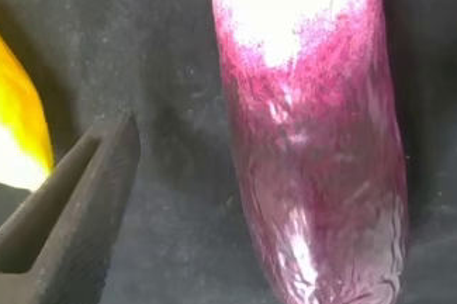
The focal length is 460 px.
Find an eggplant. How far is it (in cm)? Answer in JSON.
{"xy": [298, 19], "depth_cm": 8.9}
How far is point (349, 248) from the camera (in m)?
0.109
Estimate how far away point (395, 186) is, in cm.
11.1
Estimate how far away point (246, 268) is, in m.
0.166
